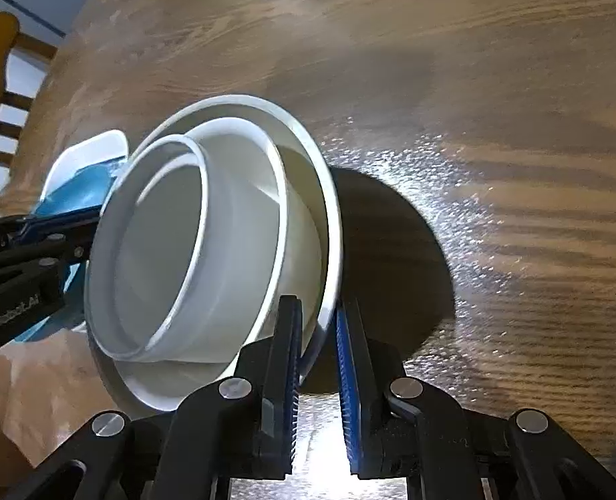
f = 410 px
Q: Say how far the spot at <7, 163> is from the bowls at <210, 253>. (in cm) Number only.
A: 68.4
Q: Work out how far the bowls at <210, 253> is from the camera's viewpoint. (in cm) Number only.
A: 11.8
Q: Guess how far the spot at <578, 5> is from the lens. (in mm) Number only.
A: 140
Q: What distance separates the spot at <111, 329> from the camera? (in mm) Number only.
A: 157
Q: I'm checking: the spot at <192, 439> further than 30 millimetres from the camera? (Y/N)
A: Y
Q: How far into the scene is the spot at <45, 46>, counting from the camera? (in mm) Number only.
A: 624
